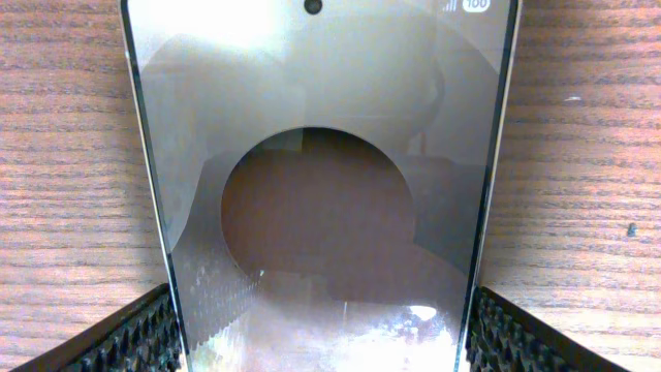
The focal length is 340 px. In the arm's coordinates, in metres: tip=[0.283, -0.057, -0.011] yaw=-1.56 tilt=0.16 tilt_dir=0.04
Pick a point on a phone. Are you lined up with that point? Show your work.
Phone: at (331, 207)
Going straight down, the gripper lands at: (329, 305)
Error right in the picture ≈ 0.000 m
Error up in the picture ≈ 0.031 m
Picture right, in the arm's axes = (cos(yaw), sin(yaw)) = (cos(-1.56), sin(-1.56)) = (0.011, -1.000)
Picture up, in the arm's axes = (-sin(yaw), cos(yaw)) = (1.000, 0.011)
Move = error right · picture right + error up · picture up = 0.000 · (0.011, -1.000) + 0.031 · (1.000, 0.011) = (0.031, 0.000) m
New position = tip + move = (0.283, -0.057) + (0.031, 0.000) = (0.314, -0.057) m
Distance to move = √(0.031² + 0.000²) = 0.031 m
Lined up (within 0.02 m)? 0.031 ≥ 0.02, so no
